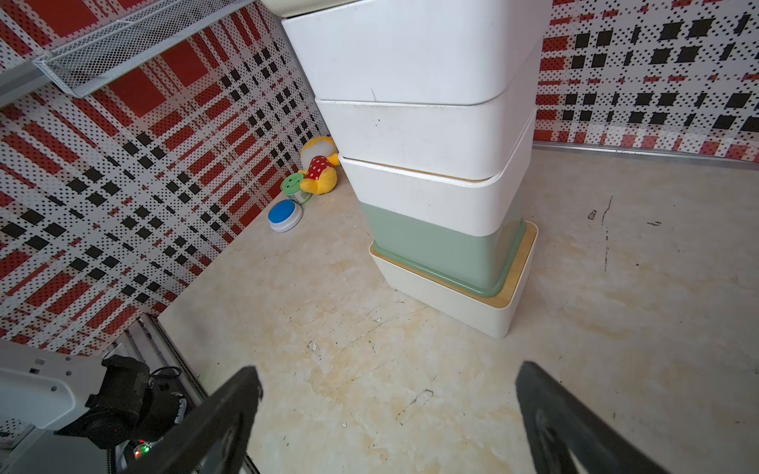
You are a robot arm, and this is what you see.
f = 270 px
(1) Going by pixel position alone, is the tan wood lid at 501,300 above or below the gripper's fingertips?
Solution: above
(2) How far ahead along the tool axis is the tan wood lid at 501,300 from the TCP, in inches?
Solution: 7.2 inches
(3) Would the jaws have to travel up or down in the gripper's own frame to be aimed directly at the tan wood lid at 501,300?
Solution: down
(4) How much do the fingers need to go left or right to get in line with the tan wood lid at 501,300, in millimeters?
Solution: 136 millimeters right
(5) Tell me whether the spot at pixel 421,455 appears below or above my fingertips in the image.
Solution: below
